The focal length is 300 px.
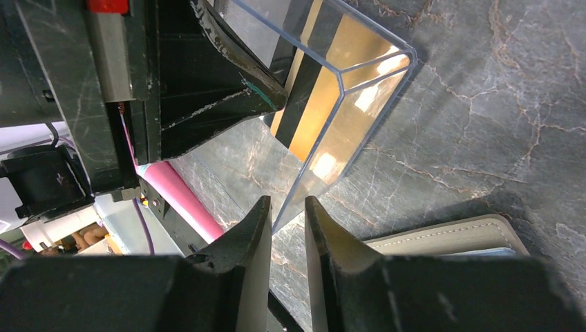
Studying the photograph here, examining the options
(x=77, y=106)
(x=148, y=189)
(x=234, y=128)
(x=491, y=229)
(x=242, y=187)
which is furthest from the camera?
(x=148, y=189)

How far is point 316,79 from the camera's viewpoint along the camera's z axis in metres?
0.16

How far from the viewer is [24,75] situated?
8.0 cm

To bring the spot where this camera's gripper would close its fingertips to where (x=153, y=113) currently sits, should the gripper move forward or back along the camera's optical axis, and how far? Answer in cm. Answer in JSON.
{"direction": "back", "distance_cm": 4.4}

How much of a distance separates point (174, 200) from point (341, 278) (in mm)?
341

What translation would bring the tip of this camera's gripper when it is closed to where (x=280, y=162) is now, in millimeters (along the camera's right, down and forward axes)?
(-7, -20, 71)

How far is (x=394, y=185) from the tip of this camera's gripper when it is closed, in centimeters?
5.9

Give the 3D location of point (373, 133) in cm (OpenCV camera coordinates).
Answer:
(4.3, -1.8, 15.8)

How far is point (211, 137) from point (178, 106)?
2.8 centimetres

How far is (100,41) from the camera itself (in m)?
0.07

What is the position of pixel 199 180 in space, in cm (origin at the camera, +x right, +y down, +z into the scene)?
(-10.1, 1.5, 32.7)

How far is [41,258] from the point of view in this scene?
0.03 metres

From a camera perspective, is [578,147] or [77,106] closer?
[77,106]

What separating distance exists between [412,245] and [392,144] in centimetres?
6.0

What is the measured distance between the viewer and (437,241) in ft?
0.52

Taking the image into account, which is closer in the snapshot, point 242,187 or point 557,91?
point 557,91

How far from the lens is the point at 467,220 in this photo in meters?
0.14

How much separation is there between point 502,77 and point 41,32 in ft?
0.46

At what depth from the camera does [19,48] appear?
0.250 ft

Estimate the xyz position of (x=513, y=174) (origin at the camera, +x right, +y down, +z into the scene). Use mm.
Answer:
(92, 3, 122)

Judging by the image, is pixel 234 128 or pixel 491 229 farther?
pixel 234 128

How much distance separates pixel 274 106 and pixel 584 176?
0.14 metres

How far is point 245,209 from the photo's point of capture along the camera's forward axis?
0.927ft

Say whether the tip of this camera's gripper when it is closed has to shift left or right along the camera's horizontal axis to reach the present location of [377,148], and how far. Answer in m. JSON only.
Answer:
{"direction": "right", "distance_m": 0.047}

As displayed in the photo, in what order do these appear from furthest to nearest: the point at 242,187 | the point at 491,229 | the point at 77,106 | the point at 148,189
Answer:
the point at 148,189, the point at 242,187, the point at 491,229, the point at 77,106

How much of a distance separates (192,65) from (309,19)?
7.3 centimetres

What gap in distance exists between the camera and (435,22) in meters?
0.12
